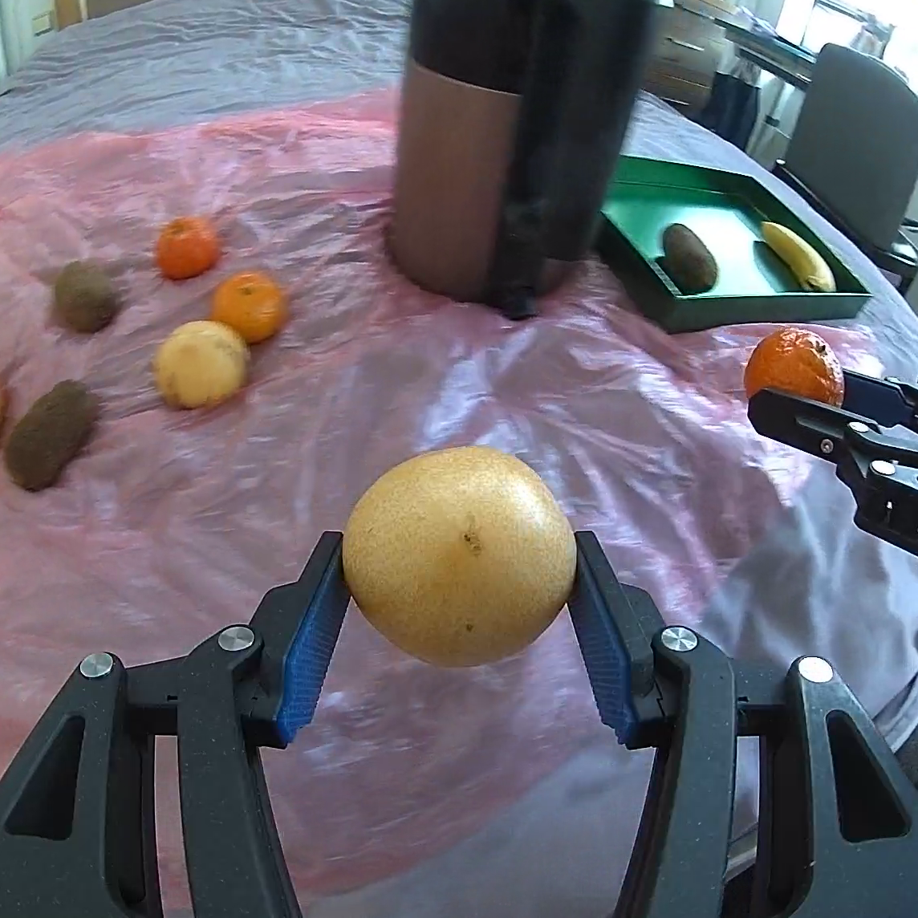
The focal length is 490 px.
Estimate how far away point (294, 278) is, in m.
0.31
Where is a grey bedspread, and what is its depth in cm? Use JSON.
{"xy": [259, 60], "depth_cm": 64.1}
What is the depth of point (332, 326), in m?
0.29
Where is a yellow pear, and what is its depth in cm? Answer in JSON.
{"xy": [460, 566], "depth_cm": 9.1}
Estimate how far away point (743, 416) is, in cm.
25.9
